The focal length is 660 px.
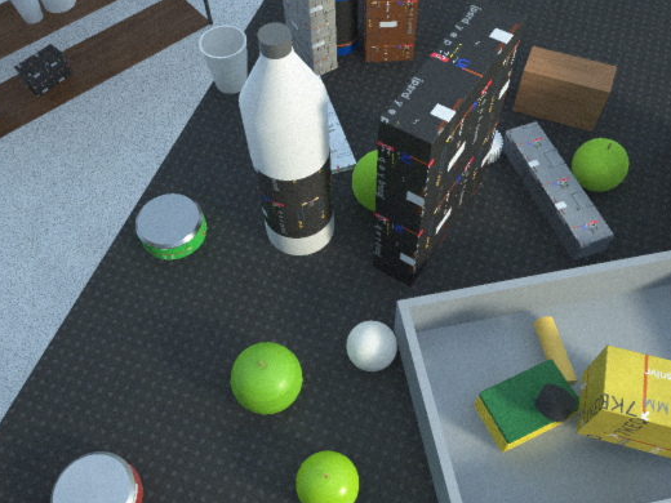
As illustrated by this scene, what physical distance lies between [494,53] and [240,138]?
42.1cm

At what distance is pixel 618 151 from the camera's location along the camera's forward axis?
2.716 feet

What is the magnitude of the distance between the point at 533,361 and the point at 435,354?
11.2 cm

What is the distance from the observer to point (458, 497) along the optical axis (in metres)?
0.604

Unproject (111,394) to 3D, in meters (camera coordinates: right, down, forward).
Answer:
(-0.255, 0.162, 0.746)

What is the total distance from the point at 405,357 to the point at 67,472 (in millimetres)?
372

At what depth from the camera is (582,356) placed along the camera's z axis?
2.456 feet

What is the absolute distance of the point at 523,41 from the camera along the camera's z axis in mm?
1024

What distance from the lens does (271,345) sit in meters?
0.705

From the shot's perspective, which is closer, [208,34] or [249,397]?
[249,397]

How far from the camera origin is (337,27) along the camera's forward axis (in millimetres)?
976

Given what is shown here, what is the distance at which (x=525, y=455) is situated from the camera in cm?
69.2

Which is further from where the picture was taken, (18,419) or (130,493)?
(18,419)

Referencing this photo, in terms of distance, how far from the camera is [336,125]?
3.064 feet

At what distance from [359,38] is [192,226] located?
433 millimetres

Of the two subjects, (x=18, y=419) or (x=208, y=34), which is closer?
(x=18, y=419)

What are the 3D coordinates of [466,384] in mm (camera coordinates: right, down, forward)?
(148, 151, 735)
